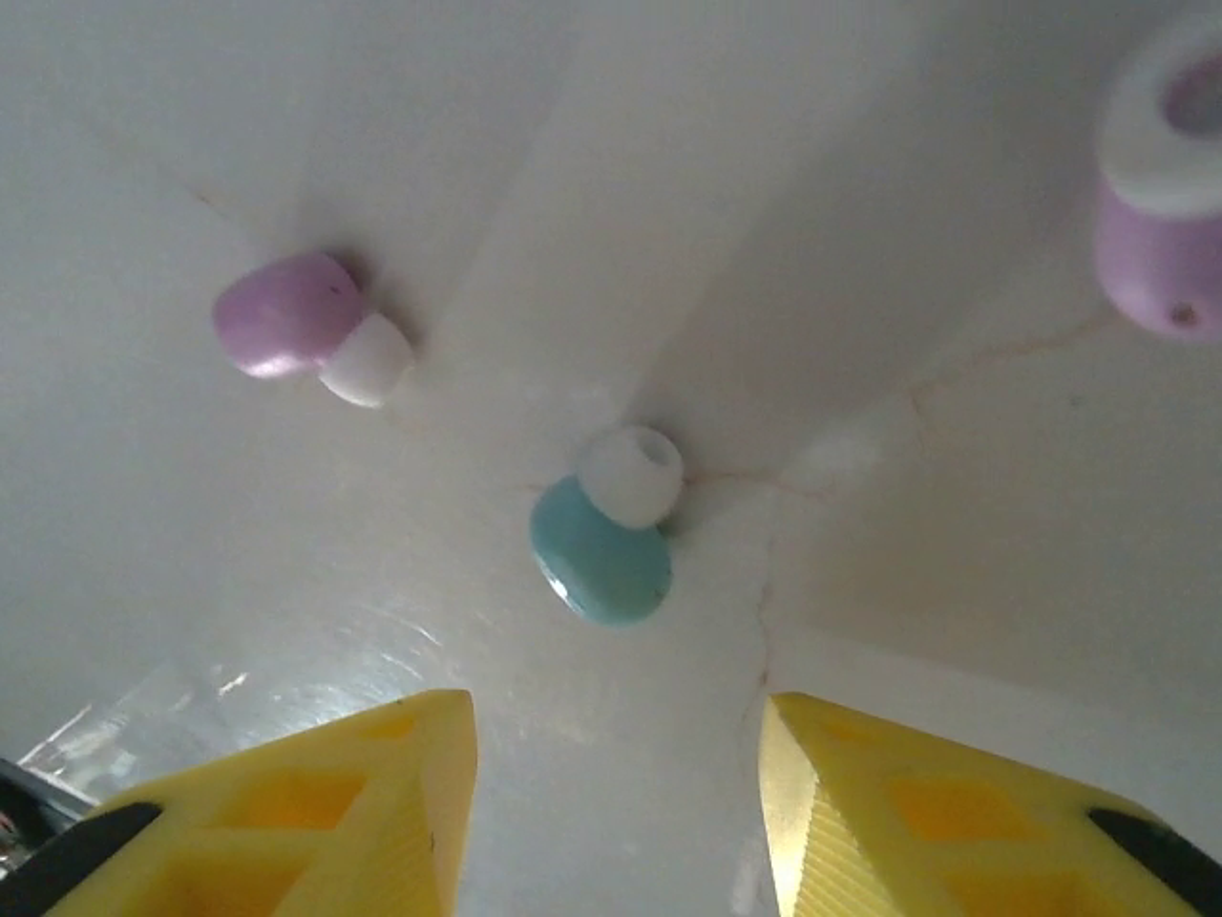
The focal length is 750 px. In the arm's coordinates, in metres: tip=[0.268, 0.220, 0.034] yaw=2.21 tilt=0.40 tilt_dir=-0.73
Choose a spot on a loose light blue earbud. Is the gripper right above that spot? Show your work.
Loose light blue earbud: pixel (610, 537)
Spot straight below the gripper: (672, 619)
Offset right in the image: about -0.006 m
Offset up in the image: about 0.021 m
Image right, in the arm's axes = (cos(yaw), sin(yaw)) = (cos(2.21), sin(2.21)) = (-0.597, 0.803)
Image up, in the arm's axes = (-sin(yaw), cos(yaw)) = (-0.803, -0.597)
Move = offset right * image right + offset up * image up = -0.006 * (-0.597, 0.803) + 0.021 * (-0.803, -0.597) = (-0.013, -0.017) m
New position = tip + move = (0.268, 0.220) + (-0.013, -0.017) = (0.255, 0.203) m
Length of the move = sqrt((-0.013)^2 + (-0.017)^2) = 0.021 m
Lined up (within 0.02 m)? 0.021 >= 0.02, so no
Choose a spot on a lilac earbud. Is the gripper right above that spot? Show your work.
Lilac earbud: pixel (306, 319)
Spot straight below the gripper: (672, 619)
Offset right in the image: about -0.047 m
Offset up in the image: about 0.045 m
Image right, in the arm's axes = (cos(yaw), sin(yaw)) = (cos(2.21), sin(2.21)) = (-0.597, 0.803)
Image up, in the arm's axes = (-sin(yaw), cos(yaw)) = (-0.803, -0.597)
Move = offset right * image right + offset up * image up = -0.047 * (-0.597, 0.803) + 0.045 * (-0.803, -0.597) = (-0.008, -0.065) m
New position = tip + move = (0.268, 0.220) + (-0.008, -0.065) = (0.260, 0.155) m
Length of the move = sqrt((-0.008)^2 + (-0.065)^2) = 0.065 m
Lined up (within 0.02 m)? 0.065 >= 0.02, so no
